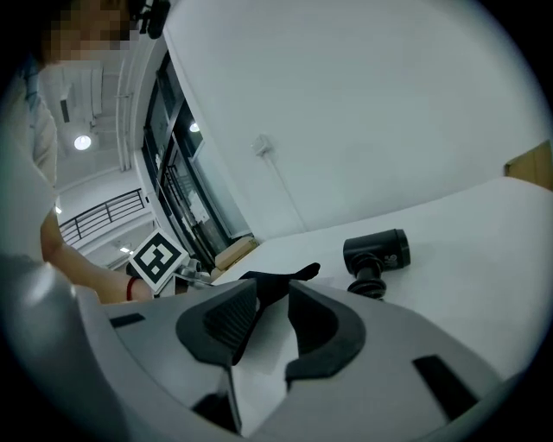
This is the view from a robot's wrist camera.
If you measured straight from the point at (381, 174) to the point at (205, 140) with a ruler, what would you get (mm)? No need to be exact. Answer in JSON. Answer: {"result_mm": 1090}
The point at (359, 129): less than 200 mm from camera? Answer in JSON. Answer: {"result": false}
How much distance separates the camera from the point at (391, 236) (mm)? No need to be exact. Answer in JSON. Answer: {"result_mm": 176}
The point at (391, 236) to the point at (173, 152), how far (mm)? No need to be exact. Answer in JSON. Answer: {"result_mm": 2785}
